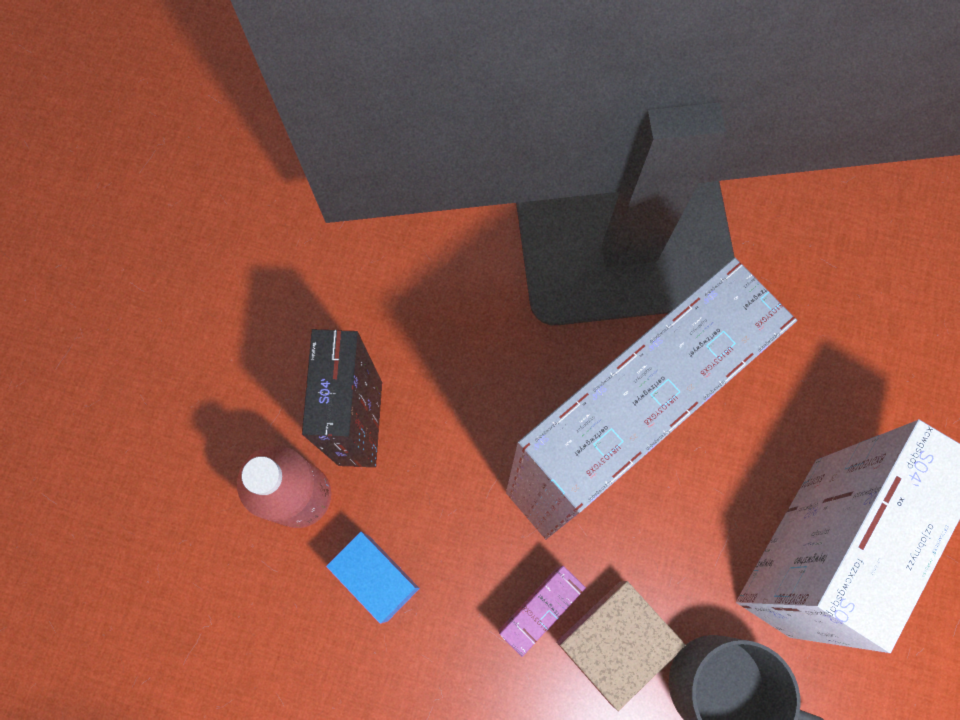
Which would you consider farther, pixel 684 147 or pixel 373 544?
pixel 373 544

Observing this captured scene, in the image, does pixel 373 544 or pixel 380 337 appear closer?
pixel 373 544

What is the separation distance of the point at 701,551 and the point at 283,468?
1.341 ft

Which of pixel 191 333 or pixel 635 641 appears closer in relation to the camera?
pixel 635 641

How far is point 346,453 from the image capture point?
0.791m

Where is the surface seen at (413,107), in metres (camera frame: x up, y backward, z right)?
(0.180, -0.627, -0.047)

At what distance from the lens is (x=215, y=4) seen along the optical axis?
1.014 metres

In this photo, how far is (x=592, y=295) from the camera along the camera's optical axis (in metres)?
0.912

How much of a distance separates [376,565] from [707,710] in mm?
335

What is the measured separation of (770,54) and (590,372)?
14.83 inches

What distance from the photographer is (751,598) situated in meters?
0.801

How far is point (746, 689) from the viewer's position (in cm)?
82.0

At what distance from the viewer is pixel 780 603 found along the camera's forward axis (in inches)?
28.22

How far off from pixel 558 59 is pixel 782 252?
44.5 cm

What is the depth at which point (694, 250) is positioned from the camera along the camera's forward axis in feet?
3.033

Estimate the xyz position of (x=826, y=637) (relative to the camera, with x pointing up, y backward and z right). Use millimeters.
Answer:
(-227, -721, 284)

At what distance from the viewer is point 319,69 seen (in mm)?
570
